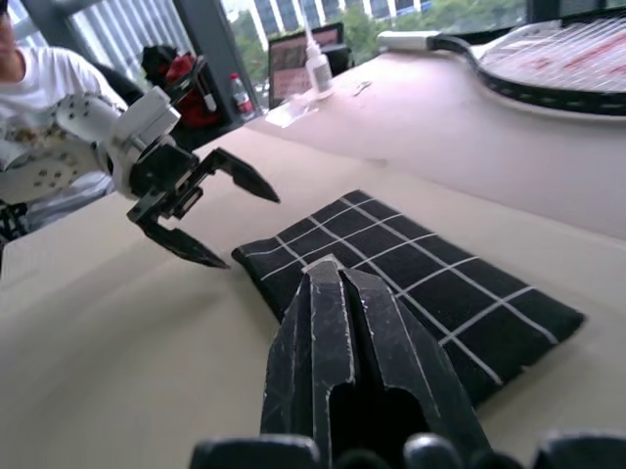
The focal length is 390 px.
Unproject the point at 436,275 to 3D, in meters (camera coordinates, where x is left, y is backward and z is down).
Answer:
(-0.079, -0.238, 0.025)

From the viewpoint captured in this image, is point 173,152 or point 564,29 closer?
point 173,152

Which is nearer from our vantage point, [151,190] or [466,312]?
[466,312]

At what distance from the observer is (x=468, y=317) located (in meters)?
0.204

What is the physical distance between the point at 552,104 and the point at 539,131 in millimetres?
37

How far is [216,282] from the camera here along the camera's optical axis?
339 millimetres

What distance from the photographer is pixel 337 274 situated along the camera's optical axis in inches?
3.26

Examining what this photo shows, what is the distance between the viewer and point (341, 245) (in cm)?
30.1

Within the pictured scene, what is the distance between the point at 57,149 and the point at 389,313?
391mm

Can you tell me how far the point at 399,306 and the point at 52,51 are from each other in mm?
1227

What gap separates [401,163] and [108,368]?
0.327 m

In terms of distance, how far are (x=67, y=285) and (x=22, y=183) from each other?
5.46 inches

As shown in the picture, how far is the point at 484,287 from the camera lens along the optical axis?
0.218 metres

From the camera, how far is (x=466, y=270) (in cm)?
23.5

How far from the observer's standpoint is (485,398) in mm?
172

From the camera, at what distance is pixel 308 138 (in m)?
0.568

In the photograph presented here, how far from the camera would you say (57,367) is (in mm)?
324

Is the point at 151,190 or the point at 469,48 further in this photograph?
the point at 469,48

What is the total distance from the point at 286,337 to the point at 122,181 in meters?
0.307

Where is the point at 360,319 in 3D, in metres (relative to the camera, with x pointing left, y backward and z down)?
(-0.009, -0.069, 0.015)

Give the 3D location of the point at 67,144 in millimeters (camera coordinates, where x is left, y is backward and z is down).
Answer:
(222, -353, -83)

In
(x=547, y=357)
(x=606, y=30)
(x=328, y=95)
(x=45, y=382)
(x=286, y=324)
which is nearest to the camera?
(x=286, y=324)

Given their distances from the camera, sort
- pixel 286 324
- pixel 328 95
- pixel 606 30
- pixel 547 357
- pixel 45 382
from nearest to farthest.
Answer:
pixel 286 324
pixel 547 357
pixel 45 382
pixel 606 30
pixel 328 95
